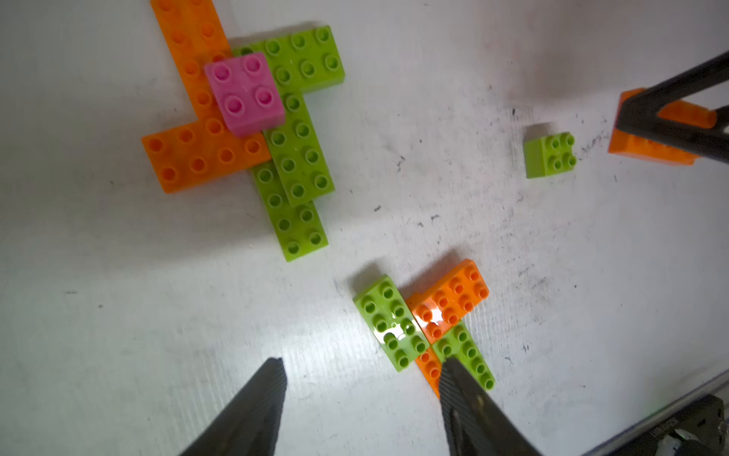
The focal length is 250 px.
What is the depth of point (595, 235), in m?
0.257
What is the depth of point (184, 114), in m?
0.163
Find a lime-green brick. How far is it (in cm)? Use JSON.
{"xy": [297, 224], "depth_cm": 17.3}
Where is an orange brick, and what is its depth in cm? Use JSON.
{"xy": [196, 152], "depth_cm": 14.9}
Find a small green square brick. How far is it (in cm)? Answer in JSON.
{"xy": [383, 309], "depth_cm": 18.6}
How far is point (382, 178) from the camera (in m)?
0.198
